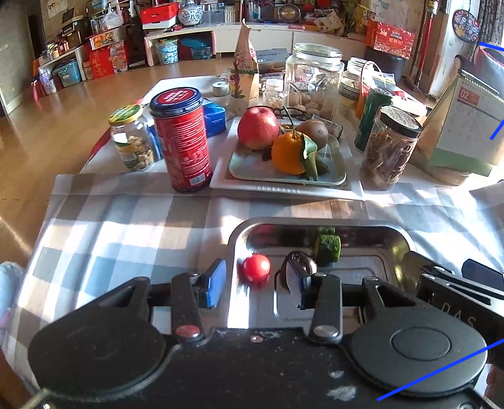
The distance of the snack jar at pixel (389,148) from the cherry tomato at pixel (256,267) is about 10.9 inches.
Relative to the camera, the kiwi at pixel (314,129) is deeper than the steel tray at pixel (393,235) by 3.2 inches.
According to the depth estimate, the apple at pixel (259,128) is 14.4 inches from the camera.
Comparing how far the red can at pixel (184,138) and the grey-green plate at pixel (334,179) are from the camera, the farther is the grey-green plate.
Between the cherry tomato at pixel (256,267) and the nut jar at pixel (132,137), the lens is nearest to the cherry tomato.
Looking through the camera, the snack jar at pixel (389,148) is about 12.9 inches away.
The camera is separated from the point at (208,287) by 4.0 inches.
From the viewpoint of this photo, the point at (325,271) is 11.3 inches away.
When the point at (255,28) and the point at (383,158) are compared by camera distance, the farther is the point at (255,28).
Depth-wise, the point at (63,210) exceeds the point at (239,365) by 11.6 inches.
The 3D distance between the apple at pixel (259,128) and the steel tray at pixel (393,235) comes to 10.4 inches.
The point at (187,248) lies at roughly 12.1 inches from the camera.
